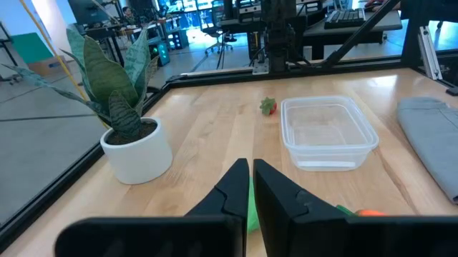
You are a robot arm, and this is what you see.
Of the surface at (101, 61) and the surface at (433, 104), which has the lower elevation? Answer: The surface at (433, 104) is lower.
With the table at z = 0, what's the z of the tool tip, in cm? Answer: The drop is 17.0 cm.
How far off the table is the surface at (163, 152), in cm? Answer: Its height is 3.4 cm.
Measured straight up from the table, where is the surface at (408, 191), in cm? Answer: Its height is 0.0 cm.
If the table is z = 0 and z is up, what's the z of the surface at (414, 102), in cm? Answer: It's 2.5 cm up.
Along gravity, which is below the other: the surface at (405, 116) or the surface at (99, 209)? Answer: It's the surface at (99, 209).
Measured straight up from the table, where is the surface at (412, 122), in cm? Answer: Its height is 1.9 cm.
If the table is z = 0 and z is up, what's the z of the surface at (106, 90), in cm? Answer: Its height is 16.1 cm.
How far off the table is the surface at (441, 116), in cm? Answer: It's 1.9 cm up.
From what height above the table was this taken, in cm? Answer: It's 24.2 cm up.
